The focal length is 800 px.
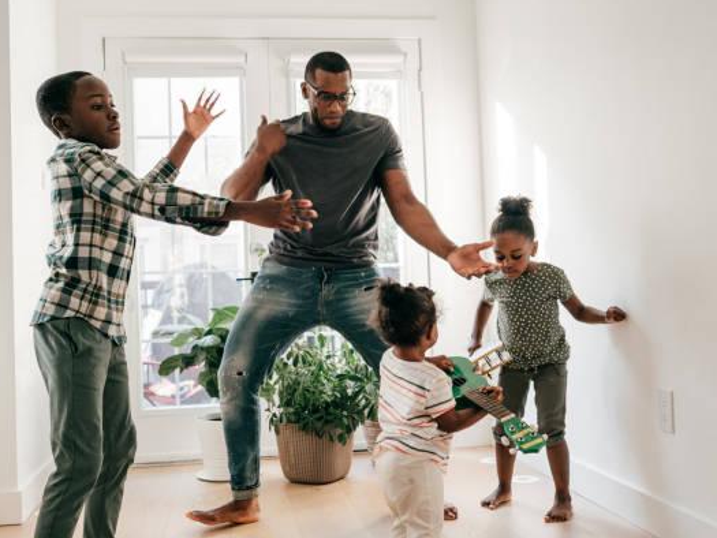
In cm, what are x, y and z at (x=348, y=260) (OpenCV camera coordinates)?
(-3, -3, 241)

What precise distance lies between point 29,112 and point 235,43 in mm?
1085

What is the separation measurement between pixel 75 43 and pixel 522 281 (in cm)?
231

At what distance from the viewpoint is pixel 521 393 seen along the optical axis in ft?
8.82

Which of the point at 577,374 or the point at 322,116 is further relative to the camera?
the point at 577,374

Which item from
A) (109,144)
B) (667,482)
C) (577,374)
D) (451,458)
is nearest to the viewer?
(109,144)

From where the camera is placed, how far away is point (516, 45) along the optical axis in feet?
11.1

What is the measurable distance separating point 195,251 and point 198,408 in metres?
0.72

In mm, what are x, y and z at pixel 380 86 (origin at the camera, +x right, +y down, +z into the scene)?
(106, -884, 3878)

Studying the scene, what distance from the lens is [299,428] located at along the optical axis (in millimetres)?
3151

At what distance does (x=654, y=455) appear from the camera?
239 cm

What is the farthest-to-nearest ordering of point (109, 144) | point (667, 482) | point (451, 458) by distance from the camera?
1. point (451, 458)
2. point (667, 482)
3. point (109, 144)

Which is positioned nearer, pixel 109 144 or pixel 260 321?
pixel 109 144

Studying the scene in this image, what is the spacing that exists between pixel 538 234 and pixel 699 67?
118 centimetres

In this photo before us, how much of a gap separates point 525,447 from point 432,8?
2699 millimetres

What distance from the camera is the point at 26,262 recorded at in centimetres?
290

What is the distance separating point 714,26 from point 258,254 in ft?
6.98

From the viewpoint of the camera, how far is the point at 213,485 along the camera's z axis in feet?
10.5

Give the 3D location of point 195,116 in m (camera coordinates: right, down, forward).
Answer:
(-0.42, -0.40, 2.08)

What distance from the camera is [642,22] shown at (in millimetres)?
2359

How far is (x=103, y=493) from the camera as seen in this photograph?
184 centimetres

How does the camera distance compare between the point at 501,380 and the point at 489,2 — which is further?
the point at 489,2

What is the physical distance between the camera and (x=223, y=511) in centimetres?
249
